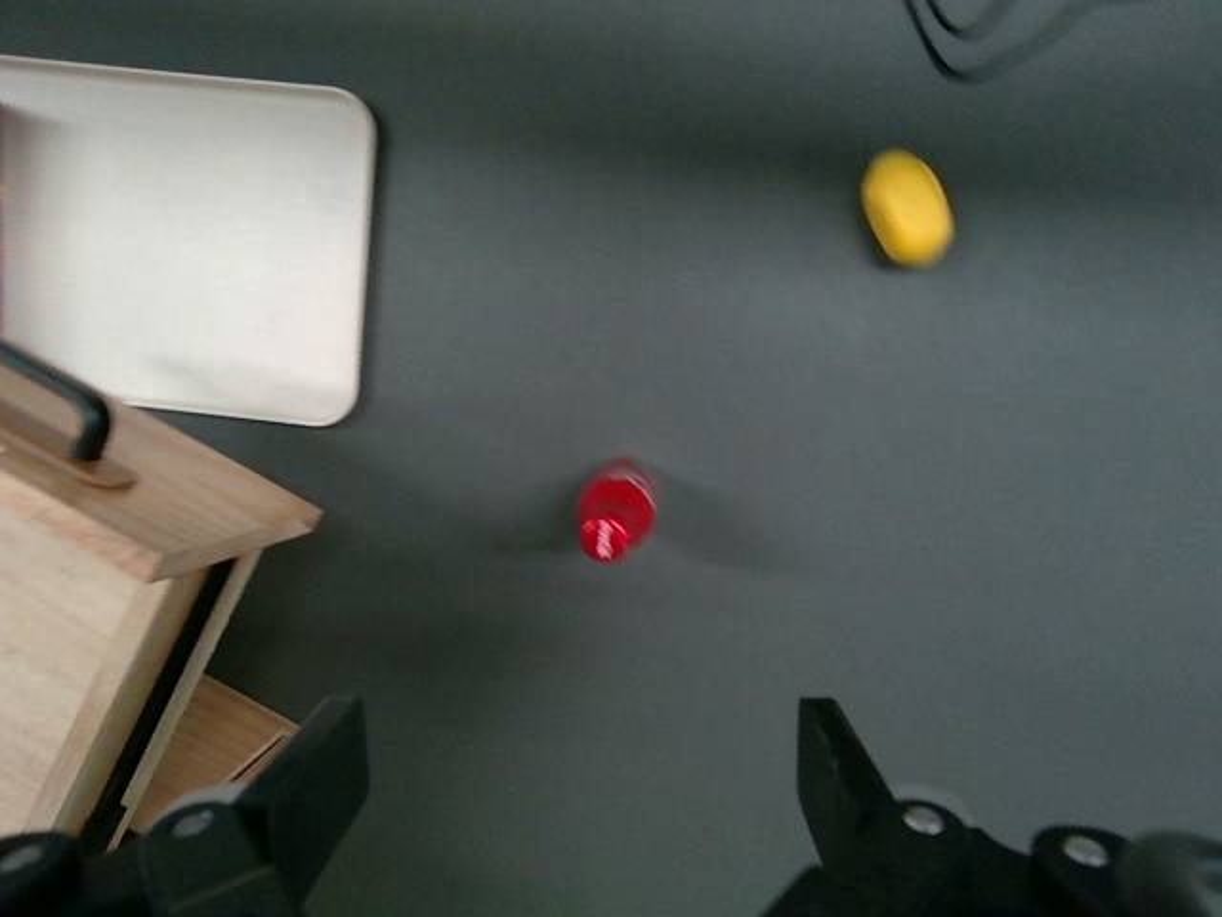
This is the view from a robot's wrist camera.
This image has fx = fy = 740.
Q: If objects were handed over in order from the top of the image to the bottom, which of the yellow fruit seen at <905, 201> or the red bottle seen at <617, 507> would be handed over first?
[a] the yellow fruit [b] the red bottle
A: [a]
Q: If detections are sorted by top-left-origin y in ascending order, which comes first, the red bottle seen at <617, 507> or the yellow fruit seen at <905, 201>?
[a] the red bottle [b] the yellow fruit
A: [b]
Q: Sweeping the red bottle seen at <617, 507> closer to the yellow fruit seen at <905, 201>: fingers go on which side of the red bottle seen at <617, 507>, right or left, in the camera view?
[a] right [b] left
A: [b]
Q: From the camera's view, which side of the yellow fruit seen at <905, 201> should I push, right or left, to slide it away from the red bottle seen at <617, 507>?
[a] left [b] right
A: [a]
